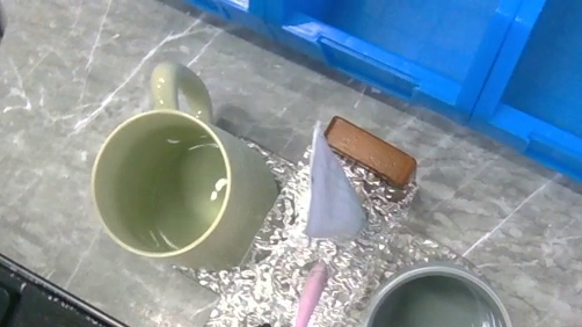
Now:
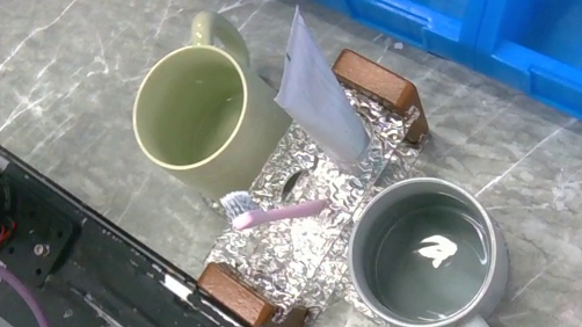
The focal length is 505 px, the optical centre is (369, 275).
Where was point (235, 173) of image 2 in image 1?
[222, 251]
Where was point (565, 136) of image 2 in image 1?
[551, 191]
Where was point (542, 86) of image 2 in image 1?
[538, 149]
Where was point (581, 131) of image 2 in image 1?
[567, 186]
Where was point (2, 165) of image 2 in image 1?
out of view
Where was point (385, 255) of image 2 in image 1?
out of view
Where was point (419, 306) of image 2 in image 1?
out of view
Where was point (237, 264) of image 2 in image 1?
out of view
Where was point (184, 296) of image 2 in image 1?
out of view
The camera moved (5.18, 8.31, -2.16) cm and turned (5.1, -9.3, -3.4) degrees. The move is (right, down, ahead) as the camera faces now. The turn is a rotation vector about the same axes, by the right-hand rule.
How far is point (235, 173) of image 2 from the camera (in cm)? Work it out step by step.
Match in image 1: (222, 251)
Lens distortion: small
Corrected for the turn = (222, 251) rotated by (-5.1, 9.3, 3.4) degrees = (308, 290)
Parallax in y = 290 − 173 = 117 px
Pixels from centre = 290 − 275 = 15 px
Depth = (focal length × move down − pixels from centre × move ahead) / parallax = (505 × 8.31 − 15 × (-2.16)) / 117 = (4196.55 − (-32.4)) / 117 = 4228.95 / 117 = 36.1 cm
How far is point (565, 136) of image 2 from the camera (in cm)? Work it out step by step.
Match in image 1: (551, 191)
Lens distortion: small
Corrected for the turn = (551, 191) rotated by (-5.1, 9.3, 3.4) degrees = (652, 246)
Parallax in y = 246 − 136 = 110 px
Pixels from centre = 246 − 275 = -29 px
Depth = (focal length × move down − pixels from centre × move ahead) / parallax = (505 × 8.31 − (-29) × (-2.16)) / 110 = (4196.55 − 62.64) / 110 = 4133.91 / 110 = 37.6 cm
